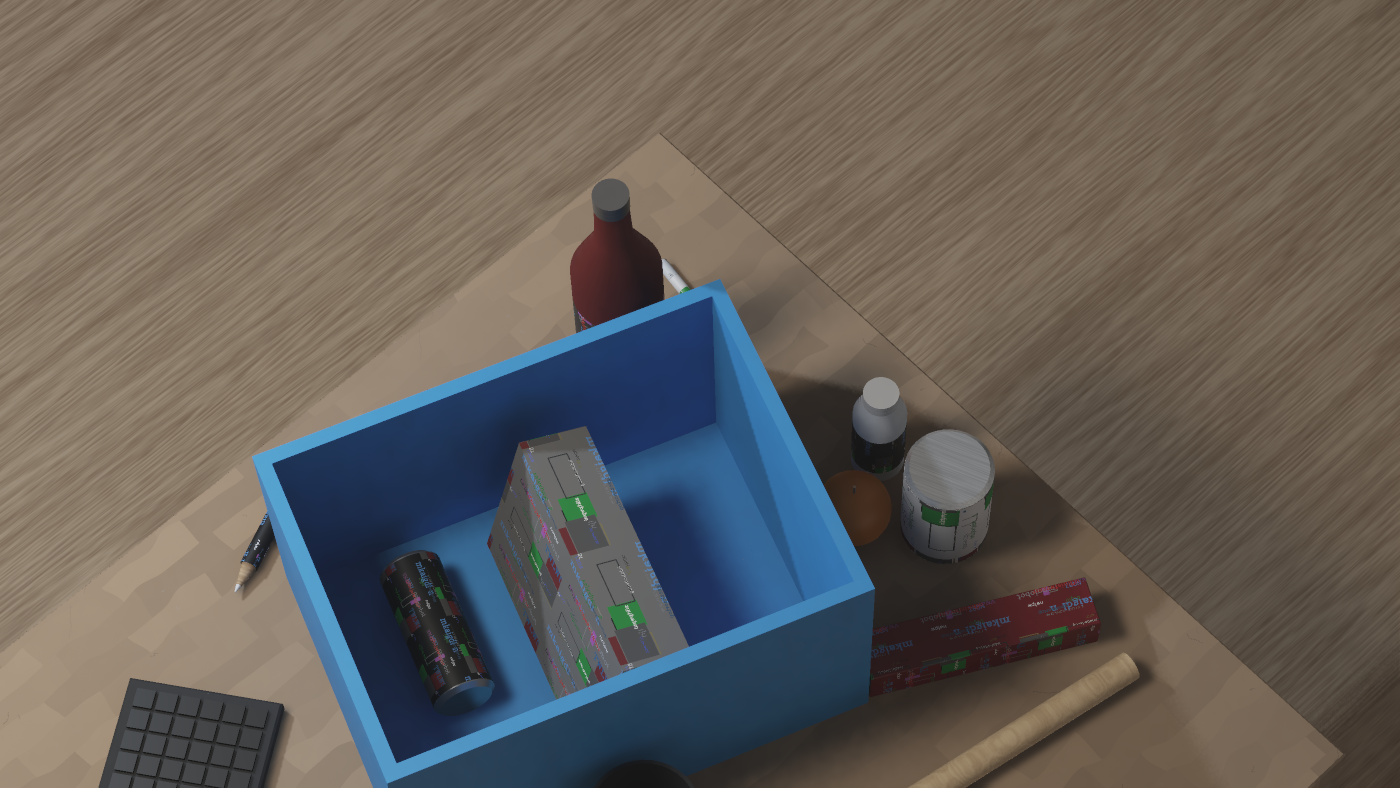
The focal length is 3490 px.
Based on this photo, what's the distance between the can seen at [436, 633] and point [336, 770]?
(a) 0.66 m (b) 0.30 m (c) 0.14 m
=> c
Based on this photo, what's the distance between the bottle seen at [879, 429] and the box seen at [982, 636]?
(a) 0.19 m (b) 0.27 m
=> a
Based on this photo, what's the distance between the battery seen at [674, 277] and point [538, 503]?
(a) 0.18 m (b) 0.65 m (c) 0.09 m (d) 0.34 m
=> d
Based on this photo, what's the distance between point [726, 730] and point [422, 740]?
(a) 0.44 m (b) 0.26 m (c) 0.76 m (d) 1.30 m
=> b
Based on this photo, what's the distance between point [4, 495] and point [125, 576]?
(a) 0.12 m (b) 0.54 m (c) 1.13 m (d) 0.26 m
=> c
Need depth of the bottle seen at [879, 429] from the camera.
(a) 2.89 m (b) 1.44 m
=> a
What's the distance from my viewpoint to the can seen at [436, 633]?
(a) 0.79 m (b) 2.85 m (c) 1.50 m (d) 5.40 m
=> b
